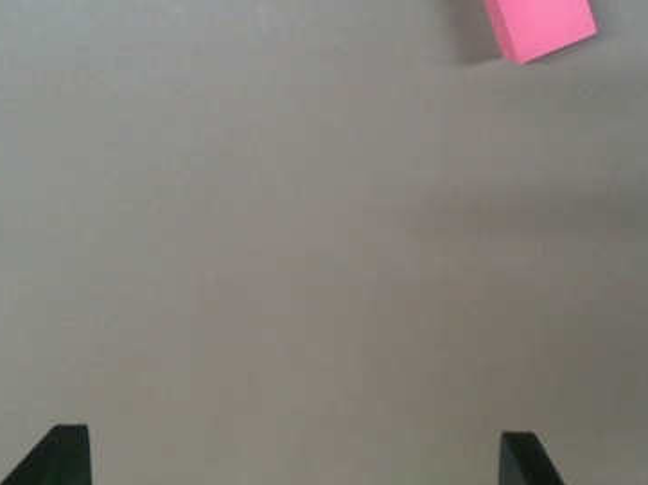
Along the camera's depth axis, how much farther is pixel (383,72) than the red cube at (539,8)? (in meters) roughly 0.079 metres
Compute the norm of the vector from the red cube at (539,8) to pixel (103,110). (in meters) roughly 0.360 metres
Check the photo: how much farther is pixel (379,379) than pixel (250,35)? (in meters) roughly 0.098 metres
